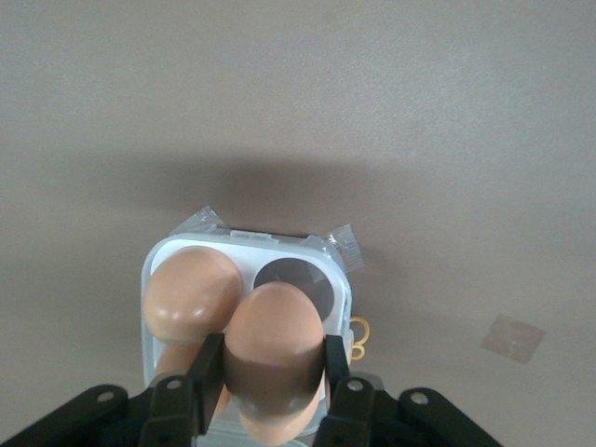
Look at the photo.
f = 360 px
1. If I'm looking through this camera, how far away is the orange-brown egg near (276, 346)? Use a full sentence.
The range from the camera to the orange-brown egg near (276, 346) is 14 centimeters.
2. At what distance from the camera does the box near (155, 270) appear? Use a full sentence.
From the viewpoint of this photo, the box near (155, 270) is 16 centimeters away.
3. So how far away from us is pixel (14, 209) in this picture? Use a full sentence.
Pixel (14, 209) has a depth from the camera of 21 centimeters.
